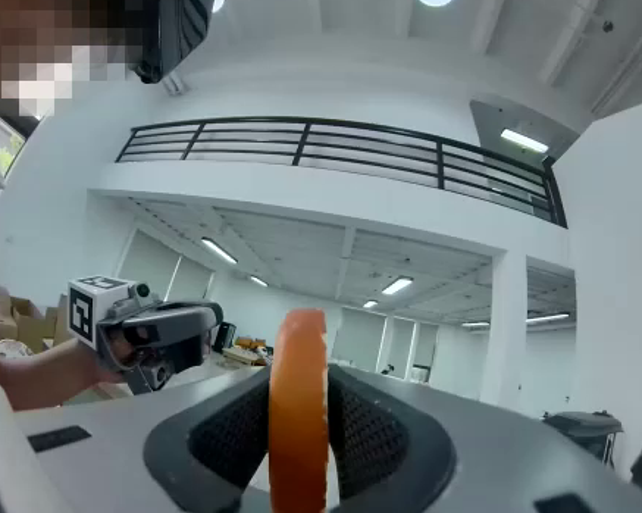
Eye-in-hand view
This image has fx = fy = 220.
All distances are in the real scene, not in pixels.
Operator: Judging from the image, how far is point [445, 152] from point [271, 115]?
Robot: 2261 millimeters
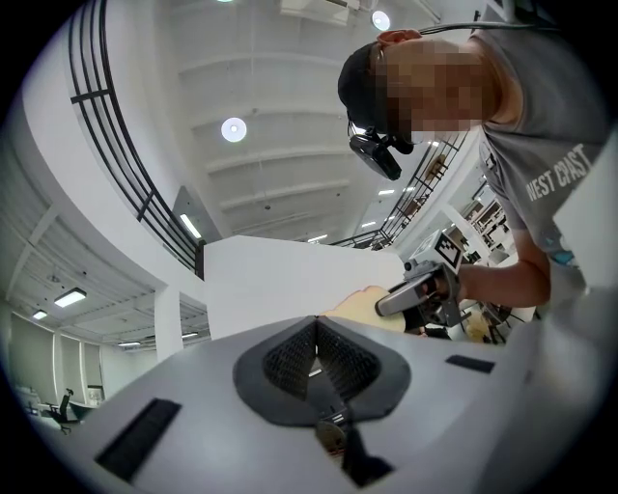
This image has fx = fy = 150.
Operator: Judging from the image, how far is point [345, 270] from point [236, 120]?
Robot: 3768 millimeters
